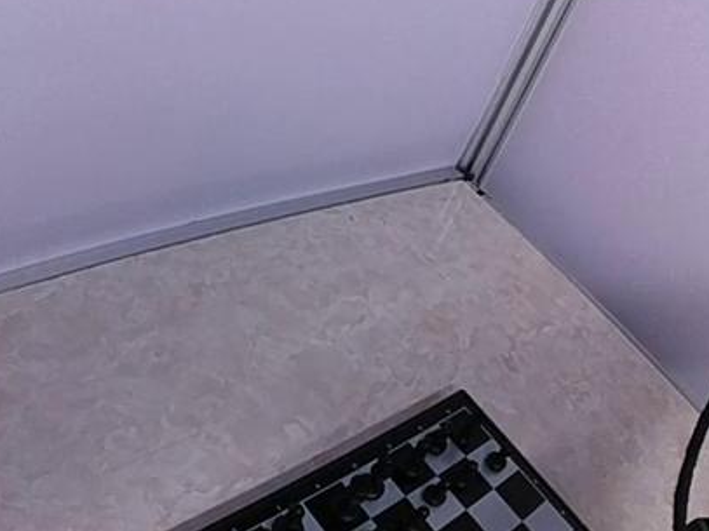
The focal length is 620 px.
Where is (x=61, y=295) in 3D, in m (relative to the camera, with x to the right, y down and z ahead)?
(-0.225, 0.020, 0.438)

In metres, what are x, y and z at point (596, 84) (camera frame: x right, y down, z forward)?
(0.282, -0.217, 0.667)

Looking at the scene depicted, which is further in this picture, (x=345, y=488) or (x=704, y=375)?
(x=704, y=375)

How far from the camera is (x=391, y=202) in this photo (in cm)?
66.6

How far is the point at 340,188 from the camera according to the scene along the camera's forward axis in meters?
0.686

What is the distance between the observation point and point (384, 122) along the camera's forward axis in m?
0.657

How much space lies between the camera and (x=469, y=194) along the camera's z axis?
0.739m

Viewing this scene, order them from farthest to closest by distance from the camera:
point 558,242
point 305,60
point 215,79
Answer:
point 558,242
point 305,60
point 215,79

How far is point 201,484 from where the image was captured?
365mm

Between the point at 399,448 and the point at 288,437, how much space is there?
77mm

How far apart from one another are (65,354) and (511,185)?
594 mm

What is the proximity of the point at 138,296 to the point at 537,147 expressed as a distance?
1.721ft

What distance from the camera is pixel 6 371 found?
0.374 metres

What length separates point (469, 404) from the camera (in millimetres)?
466

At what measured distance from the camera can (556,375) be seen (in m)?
0.546

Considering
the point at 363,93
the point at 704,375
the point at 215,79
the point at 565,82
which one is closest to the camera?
the point at 215,79

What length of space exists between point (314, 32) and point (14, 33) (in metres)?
0.253

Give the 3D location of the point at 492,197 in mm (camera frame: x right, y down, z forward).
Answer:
(187, -94, 823)

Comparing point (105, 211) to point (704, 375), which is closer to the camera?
point (105, 211)

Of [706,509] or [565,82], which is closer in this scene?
[706,509]

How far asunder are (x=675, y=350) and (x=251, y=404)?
51.7 centimetres

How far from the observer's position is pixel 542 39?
2.245ft

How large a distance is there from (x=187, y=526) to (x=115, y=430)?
81 millimetres
